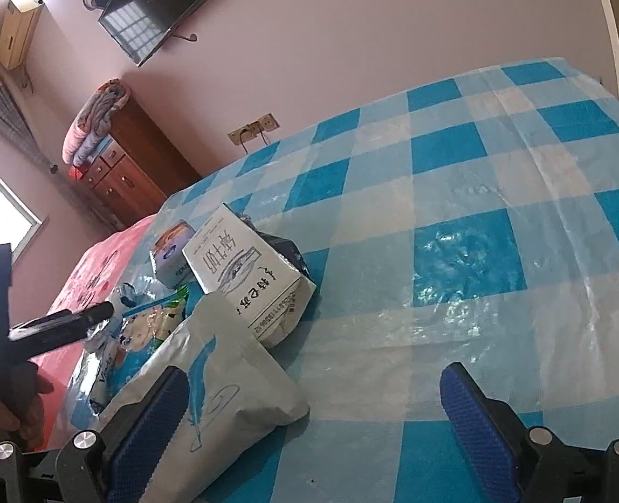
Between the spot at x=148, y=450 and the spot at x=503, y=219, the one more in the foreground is the spot at x=148, y=450.
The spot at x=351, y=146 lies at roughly 308 millimetres from the camera.
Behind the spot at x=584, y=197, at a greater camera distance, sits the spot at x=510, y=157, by 52 millimetres.
